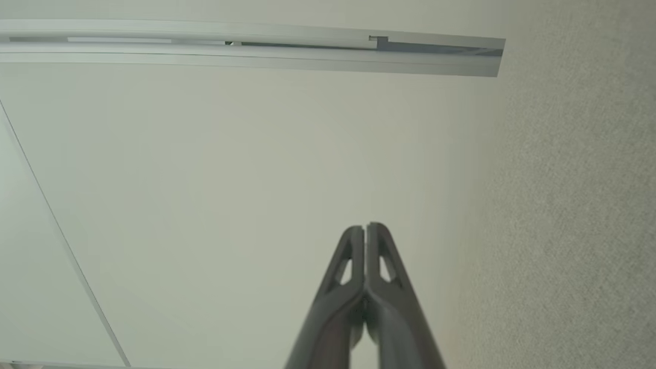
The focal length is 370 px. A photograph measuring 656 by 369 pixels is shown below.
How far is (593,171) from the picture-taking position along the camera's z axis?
0.194 metres

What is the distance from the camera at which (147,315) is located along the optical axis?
3.471ft

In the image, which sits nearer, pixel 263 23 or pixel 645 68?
pixel 645 68

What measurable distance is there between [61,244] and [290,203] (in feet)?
1.825

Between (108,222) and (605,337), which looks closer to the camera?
(605,337)

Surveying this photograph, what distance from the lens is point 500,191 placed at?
33.4cm

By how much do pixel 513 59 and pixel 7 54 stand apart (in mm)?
843

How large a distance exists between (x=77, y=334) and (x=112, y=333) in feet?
0.290

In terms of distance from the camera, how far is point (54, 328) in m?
1.056

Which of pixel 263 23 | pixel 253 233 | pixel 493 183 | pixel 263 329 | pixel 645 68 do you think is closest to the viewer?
pixel 645 68

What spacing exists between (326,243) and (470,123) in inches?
17.14

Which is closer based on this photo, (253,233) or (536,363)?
(536,363)

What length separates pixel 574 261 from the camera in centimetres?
20.7

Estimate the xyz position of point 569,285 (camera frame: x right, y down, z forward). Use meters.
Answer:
(0.150, 0.062, 0.210)

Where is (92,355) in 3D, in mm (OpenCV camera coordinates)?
(-717, 521, 1134)

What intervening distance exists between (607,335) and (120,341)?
1276 mm

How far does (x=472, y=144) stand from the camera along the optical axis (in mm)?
748

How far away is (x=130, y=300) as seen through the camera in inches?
40.34

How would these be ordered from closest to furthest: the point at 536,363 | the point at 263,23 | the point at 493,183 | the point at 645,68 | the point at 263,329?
the point at 645,68 < the point at 536,363 < the point at 493,183 < the point at 263,23 < the point at 263,329

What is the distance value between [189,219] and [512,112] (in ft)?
2.525

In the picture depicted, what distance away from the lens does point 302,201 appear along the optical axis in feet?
2.791

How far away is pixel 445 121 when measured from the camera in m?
0.737

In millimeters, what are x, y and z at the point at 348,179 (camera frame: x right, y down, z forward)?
(45, -12, 819)
